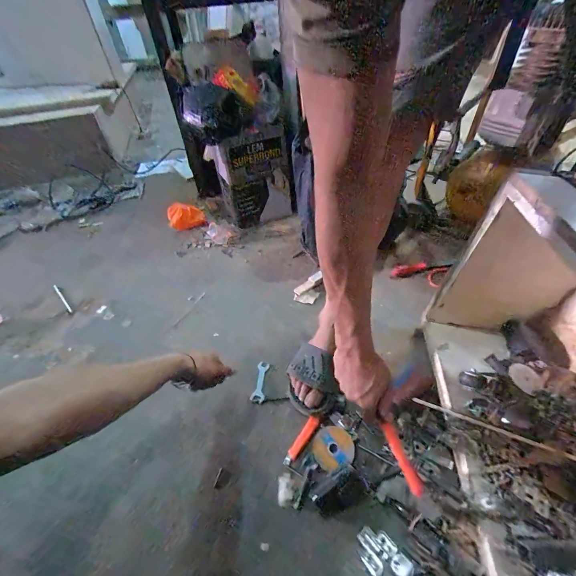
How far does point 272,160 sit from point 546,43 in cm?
75.7

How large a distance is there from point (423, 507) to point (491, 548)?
0.301 feet

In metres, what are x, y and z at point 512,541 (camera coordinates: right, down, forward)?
(0.314, 0.353, 0.417)

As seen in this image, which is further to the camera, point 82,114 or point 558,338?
point 82,114

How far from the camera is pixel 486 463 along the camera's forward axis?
1.576 feet

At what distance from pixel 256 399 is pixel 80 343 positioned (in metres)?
0.527

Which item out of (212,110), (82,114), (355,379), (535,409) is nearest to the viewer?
(355,379)

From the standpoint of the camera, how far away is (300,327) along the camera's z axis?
84.4cm

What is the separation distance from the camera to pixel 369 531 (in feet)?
1.565

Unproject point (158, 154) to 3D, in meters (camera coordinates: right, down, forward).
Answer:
(-0.978, -1.009, 2.261)

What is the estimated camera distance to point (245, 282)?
0.963 meters

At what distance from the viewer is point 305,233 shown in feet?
3.004

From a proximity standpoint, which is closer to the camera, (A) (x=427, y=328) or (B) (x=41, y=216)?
(A) (x=427, y=328)

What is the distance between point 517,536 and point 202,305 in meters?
0.794

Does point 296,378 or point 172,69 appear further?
point 172,69

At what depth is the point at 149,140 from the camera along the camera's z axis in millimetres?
2192

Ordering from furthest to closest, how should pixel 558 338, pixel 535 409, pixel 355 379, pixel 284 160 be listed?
1. pixel 284 160
2. pixel 558 338
3. pixel 535 409
4. pixel 355 379

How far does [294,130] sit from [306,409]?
3.088ft

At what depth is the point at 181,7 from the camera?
3.455 ft

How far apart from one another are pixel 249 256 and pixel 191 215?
0.340 meters

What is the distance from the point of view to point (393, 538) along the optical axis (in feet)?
1.525

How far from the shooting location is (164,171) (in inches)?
65.00

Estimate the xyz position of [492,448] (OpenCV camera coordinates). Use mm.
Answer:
(336, 263, 491)
